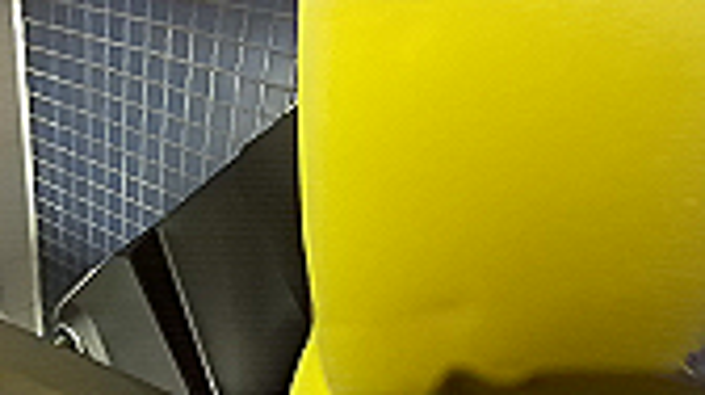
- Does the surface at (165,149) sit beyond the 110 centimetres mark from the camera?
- No.
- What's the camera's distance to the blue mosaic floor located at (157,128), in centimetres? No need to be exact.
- Approximately 70 centimetres.
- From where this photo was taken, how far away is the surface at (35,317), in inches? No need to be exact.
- Approximately 41 inches.
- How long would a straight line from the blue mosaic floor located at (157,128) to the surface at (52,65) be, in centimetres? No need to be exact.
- Approximately 32 centimetres.
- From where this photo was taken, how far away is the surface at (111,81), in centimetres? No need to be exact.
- Approximately 72 centimetres.
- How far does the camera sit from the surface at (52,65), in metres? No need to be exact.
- Approximately 0.78 metres.
